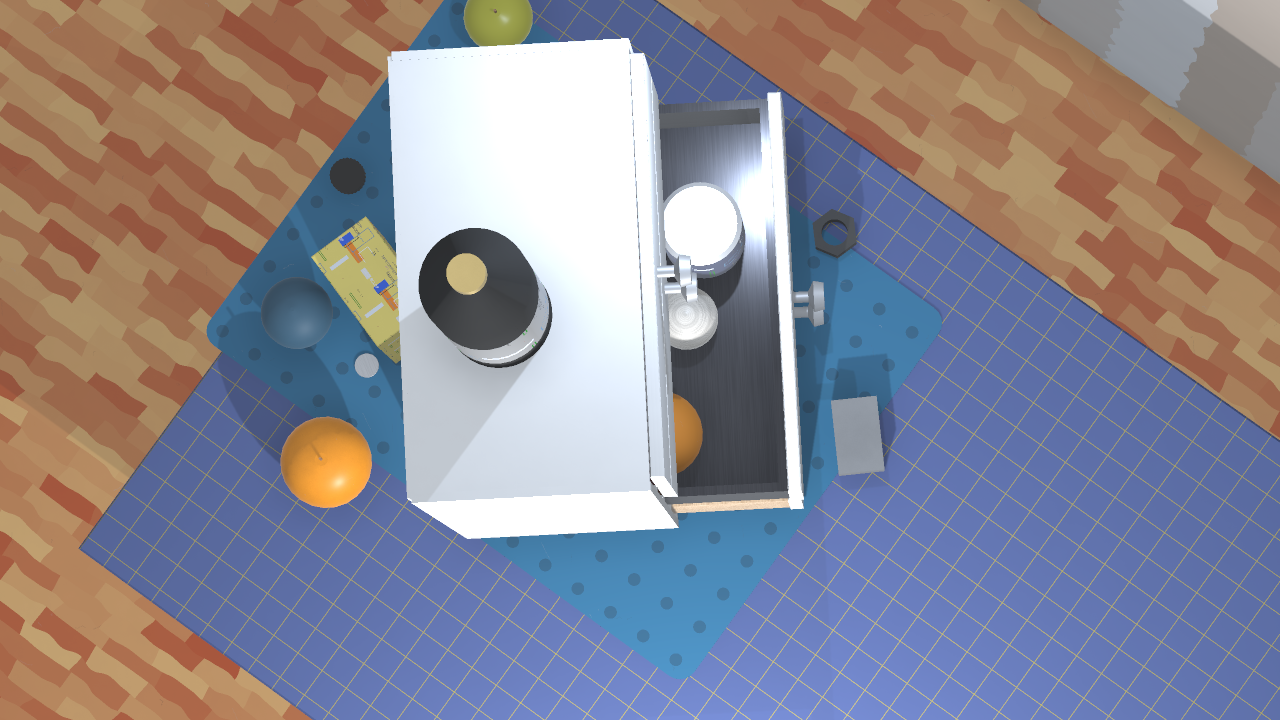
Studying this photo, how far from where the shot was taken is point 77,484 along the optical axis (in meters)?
5.286

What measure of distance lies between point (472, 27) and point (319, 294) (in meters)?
0.286

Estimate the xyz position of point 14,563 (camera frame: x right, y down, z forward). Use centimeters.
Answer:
(-68.4, 22.3, 528.1)

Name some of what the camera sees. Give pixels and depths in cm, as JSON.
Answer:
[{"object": "block", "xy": [857, 435], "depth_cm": 444.5}, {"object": "nut", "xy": [828, 219], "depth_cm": 447.1}]

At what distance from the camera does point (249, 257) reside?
529.9 centimetres

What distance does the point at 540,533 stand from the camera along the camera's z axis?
14.611ft

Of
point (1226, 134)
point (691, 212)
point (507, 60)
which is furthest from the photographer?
point (1226, 134)

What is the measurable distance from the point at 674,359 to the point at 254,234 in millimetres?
1066

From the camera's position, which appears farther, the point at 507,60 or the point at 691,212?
the point at 691,212

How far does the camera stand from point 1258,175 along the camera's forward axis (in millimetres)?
5250

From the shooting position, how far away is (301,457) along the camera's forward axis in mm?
4422

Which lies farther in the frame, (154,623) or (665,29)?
(154,623)

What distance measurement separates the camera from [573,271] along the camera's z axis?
3973 mm

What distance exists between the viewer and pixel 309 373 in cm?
450.4

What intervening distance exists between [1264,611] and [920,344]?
1.315 ft

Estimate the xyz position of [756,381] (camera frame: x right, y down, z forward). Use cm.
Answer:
(10.5, 1.9, 434.1)

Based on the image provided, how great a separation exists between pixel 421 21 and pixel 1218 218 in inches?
35.40

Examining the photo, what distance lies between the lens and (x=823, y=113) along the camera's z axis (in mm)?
5281
